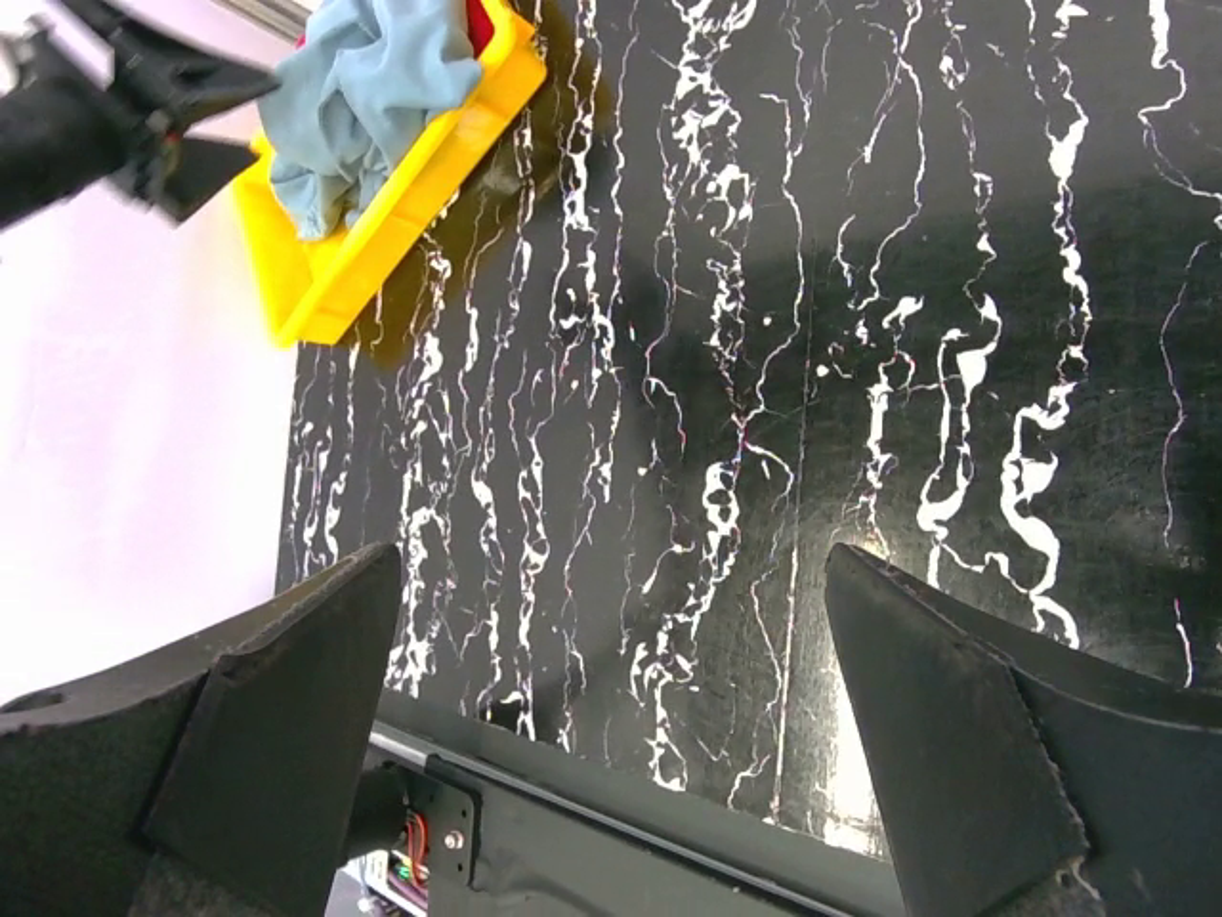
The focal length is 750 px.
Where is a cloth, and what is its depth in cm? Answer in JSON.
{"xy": [379, 67], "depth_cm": 52.8}
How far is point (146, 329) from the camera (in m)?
0.73
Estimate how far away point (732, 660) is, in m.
0.44
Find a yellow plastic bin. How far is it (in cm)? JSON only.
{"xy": [325, 285], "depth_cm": 65.9}
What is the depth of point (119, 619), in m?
0.72
